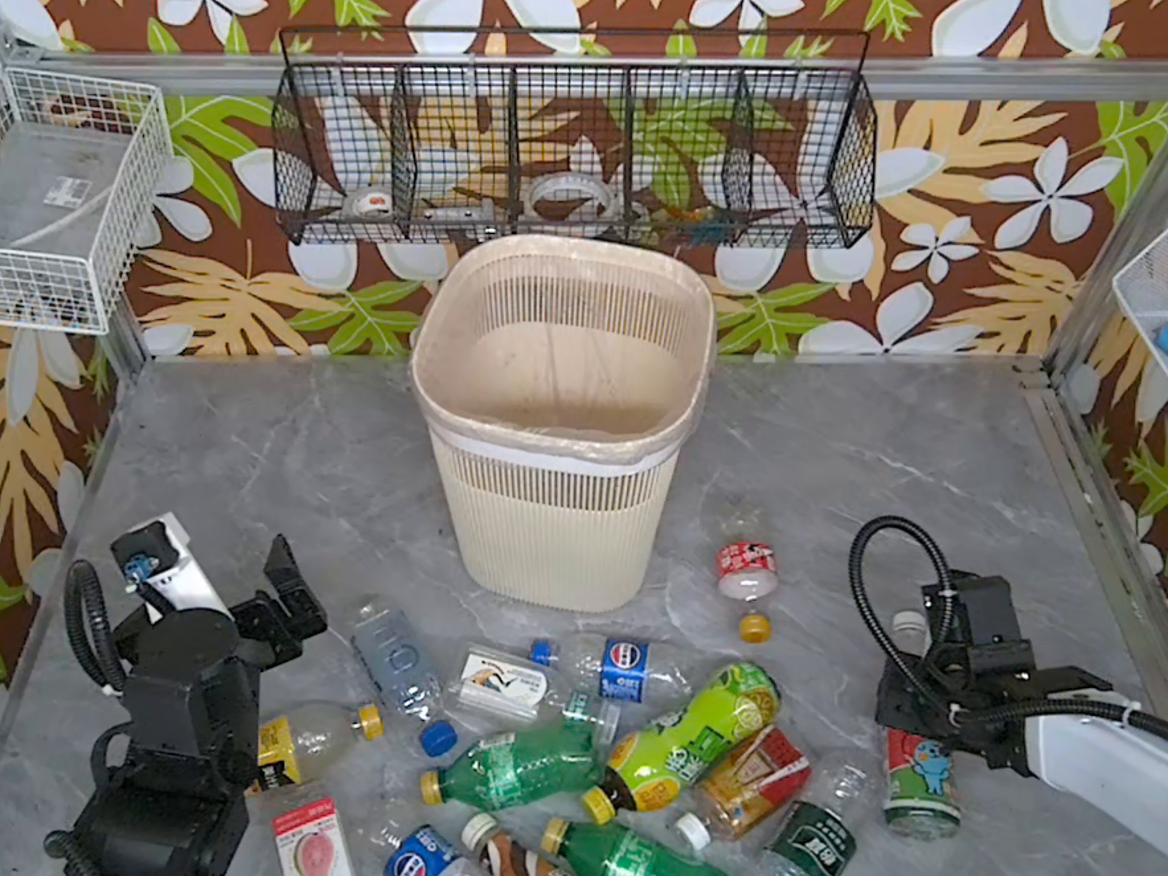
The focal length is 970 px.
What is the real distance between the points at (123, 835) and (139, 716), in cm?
6.6
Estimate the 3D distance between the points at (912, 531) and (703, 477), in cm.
38.4
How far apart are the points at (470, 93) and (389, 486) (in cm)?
43.1
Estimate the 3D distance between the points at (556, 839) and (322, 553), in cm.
41.5
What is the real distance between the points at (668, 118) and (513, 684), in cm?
57.0
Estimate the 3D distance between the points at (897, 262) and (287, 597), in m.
0.820
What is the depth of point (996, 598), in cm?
73.2
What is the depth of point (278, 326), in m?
1.225
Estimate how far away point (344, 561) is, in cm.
106.0
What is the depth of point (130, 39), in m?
0.928
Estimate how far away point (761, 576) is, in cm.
99.0
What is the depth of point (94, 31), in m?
0.924
